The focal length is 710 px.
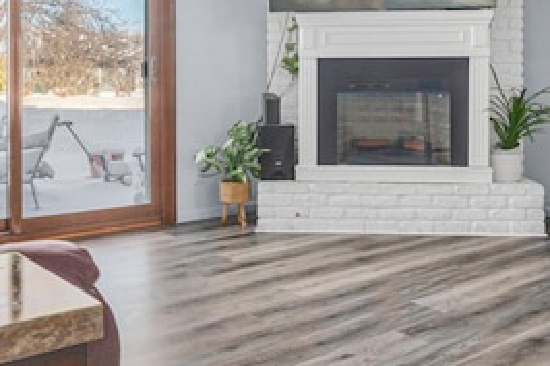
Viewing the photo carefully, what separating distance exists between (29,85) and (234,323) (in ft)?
7.35

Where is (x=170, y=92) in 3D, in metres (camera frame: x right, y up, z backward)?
(-0.70, 0.62, -4.77)

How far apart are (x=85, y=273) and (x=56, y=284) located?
0.41 metres

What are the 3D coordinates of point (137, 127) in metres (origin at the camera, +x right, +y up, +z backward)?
(-0.91, 0.38, -4.78)

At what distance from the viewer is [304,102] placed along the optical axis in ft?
15.4

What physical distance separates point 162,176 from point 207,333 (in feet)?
7.34

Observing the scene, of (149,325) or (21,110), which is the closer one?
(149,325)

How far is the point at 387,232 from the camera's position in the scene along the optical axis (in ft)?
14.8

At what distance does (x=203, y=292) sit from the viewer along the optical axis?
3.31 meters

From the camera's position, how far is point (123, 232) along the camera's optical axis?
15.3 ft

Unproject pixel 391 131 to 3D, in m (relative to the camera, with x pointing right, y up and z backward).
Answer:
(0.78, 0.35, -4.71)

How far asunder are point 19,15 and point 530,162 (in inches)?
141

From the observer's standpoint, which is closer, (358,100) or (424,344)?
(424,344)

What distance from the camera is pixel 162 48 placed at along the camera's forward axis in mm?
4716

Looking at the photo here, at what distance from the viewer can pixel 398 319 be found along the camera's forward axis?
2883mm

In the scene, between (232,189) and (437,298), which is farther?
(232,189)

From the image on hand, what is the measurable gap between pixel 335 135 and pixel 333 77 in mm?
387

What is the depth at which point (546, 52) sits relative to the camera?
486 centimetres

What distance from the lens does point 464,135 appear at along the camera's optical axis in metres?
4.56

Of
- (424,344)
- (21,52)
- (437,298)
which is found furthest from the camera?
(21,52)

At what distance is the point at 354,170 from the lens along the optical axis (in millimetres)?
4679

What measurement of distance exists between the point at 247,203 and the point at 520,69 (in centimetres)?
211

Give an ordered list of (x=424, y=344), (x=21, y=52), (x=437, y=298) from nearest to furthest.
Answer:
(x=424, y=344) → (x=437, y=298) → (x=21, y=52)
